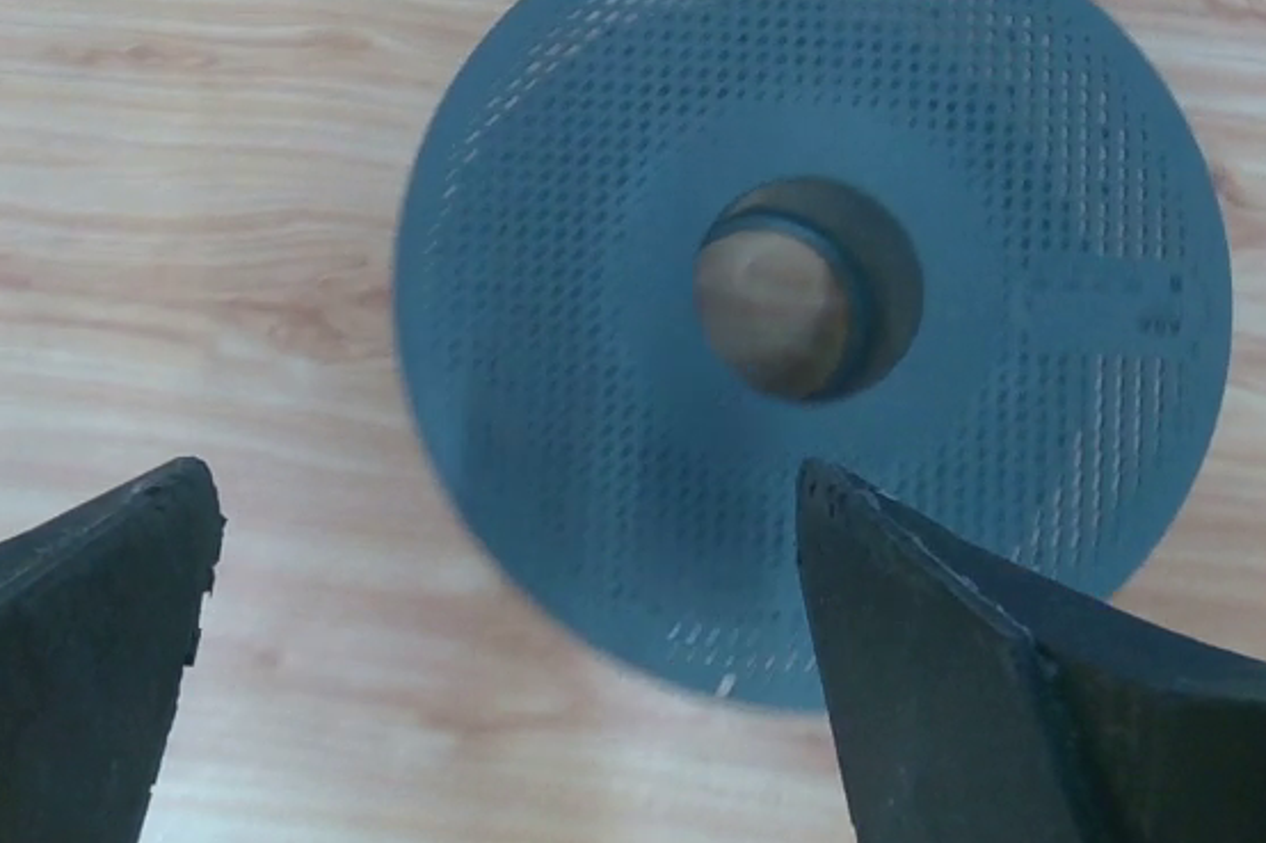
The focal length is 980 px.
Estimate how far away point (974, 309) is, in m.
0.231
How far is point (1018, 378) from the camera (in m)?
0.230
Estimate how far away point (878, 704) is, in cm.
11.0
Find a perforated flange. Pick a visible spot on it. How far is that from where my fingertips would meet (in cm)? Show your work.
Where the fingertips would meet: at (496, 485), depth ≈ 14.9 cm
Perforated flange: at (798, 39), depth ≈ 23.9 cm
Forward = object depth - fingertip depth = 23.9 - 14.9 = 9.0 cm
Right of the fingertips ≈ 7.0 cm
Down from the fingertips ≈ -9.8 cm
Total distance = √(forward² + right² + down²) = √(9.0² + 7.0² + (-9.8)²) = 15.0 cm
